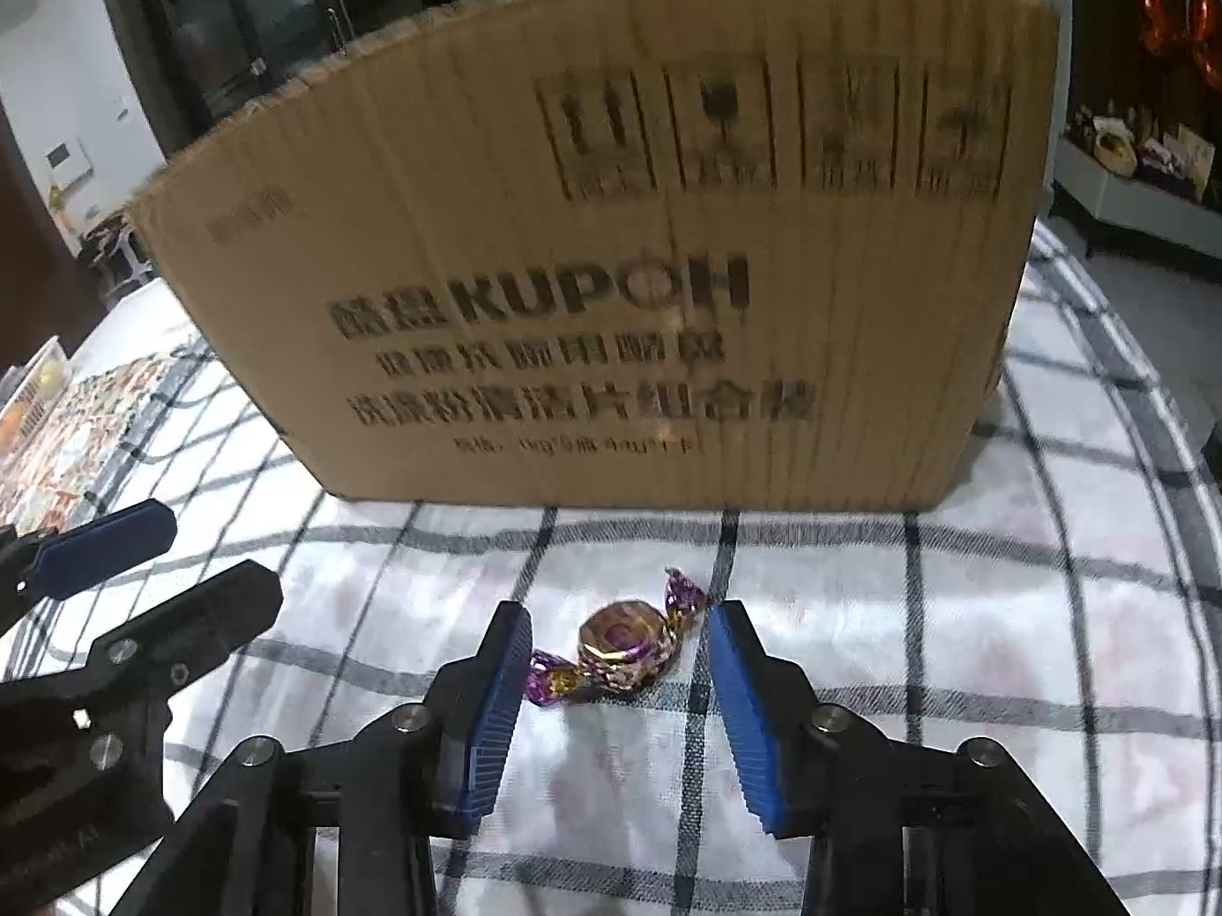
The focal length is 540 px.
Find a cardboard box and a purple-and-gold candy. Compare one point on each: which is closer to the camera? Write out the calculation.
Cardboard box: pixel (681, 234), depth ≈ 9.6 cm
Purple-and-gold candy: pixel (628, 640), depth ≈ 13.9 cm
Comparison: 9.6 < 13.9
Closer: cardboard box
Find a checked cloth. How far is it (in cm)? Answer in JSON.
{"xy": [1069, 608], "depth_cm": 12.4}
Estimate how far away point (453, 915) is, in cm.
10.6
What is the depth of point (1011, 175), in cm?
6.8
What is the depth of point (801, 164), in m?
0.079
